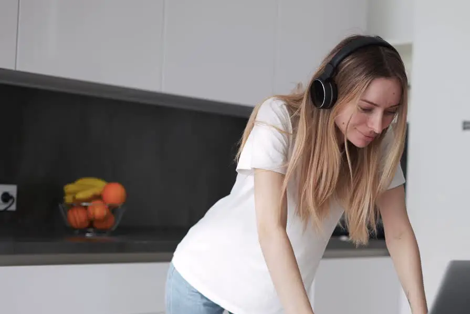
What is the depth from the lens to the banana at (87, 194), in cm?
292.2
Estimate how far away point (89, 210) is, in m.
2.918
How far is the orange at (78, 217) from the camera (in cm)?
287.5
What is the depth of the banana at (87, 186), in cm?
298.4
